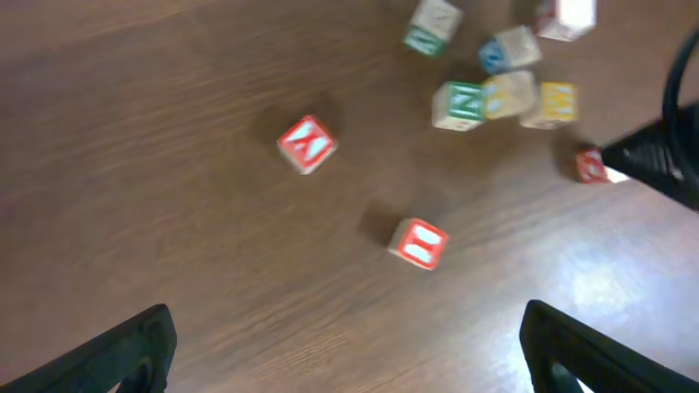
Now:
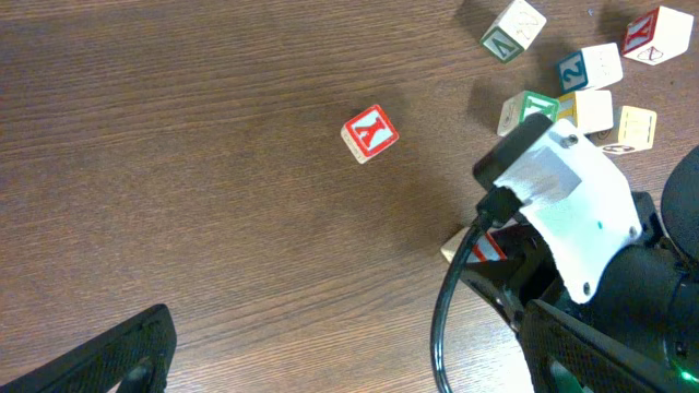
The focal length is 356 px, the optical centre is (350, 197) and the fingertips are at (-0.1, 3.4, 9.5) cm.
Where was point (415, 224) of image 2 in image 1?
[370, 226]
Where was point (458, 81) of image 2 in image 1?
[387, 80]
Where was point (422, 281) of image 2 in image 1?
[386, 279]
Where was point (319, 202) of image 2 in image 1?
[272, 219]
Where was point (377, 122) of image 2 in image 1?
[311, 132]
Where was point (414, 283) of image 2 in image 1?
[379, 282]
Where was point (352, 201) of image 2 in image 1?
[304, 213]
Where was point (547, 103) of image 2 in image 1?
[473, 90]
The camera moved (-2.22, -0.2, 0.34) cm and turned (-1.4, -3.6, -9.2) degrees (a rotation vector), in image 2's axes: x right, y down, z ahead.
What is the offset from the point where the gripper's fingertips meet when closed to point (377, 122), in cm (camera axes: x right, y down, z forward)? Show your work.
Same point in image 1: (311, 132)
Lens distortion: small
Without the rotation = (311, 132) rotated by (1.4, 3.6, 9.2) degrees = (345, 120)
Disparity in x = 345 - 377 = -32 px
Pixels from centre = 345 - 350 = -5 px
Depth = (focal length × move right - pixels from centre × move ahead) / disparity = (356 × (-2.22) - (-5) × 0.34) / (-32) = (-790.32 - (-1.7)) / (-32) = -788.62 / (-32) = 24.6 cm
Right of the camera = (x - centre x) × depth / focal length = (377 - 350) × 24.6 / 356 = 1.9 cm
Down from the camera = (y - centre y) × depth / focal length = (122 - 197) × 24.6 / 356 = -5.2 cm
Offset = (right, down, depth) - fingertips = (1.9, -5.2, 24.6) - (-0.1, 3.4, 9.5) = (2.0, -8.6, 15.1) cm
Would closing now pinch that exact spot? no
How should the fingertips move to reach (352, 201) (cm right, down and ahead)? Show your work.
Same point in image 1: (304, 213)
Lens distortion: small
Without the rotation = (304, 213) rotated by (1.4, 3.6, 9.2) degrees = (325, 199)
Disparity in x = 325 - 352 = -27 px
Pixels from centre = 325 - 350 = -25 px
Depth = (focal length × move right - pixels from centre × move ahead) / disparity = (356 × (-2.22) - (-25) × 0.34) / (-27) = (-790.32 - (-8.5)) / (-27) = -781.82 / (-27) = 29.0 cm
Right of the camera = (x - centre x) × depth / focal length = (352 - 350) × 29.0 / 356 = 0.2 cm
Down from the camera = (y - centre y) × depth / focal length = (201 - 197) × 29.0 / 356 = 0.3 cm
Offset = (right, down, depth) - fingertips = (0.2, 0.3, 29.0) - (-0.1, 3.4, 9.5) = (0.3, -3.1, 19.5) cm
Would closing now pinch that exact spot? no
